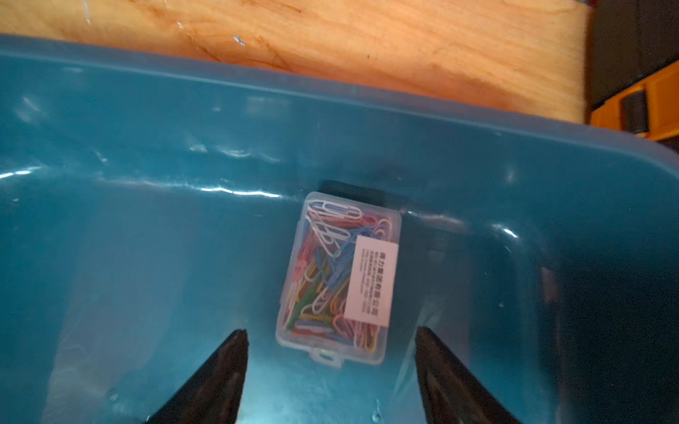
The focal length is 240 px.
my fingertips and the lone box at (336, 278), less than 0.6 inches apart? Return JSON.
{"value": false}

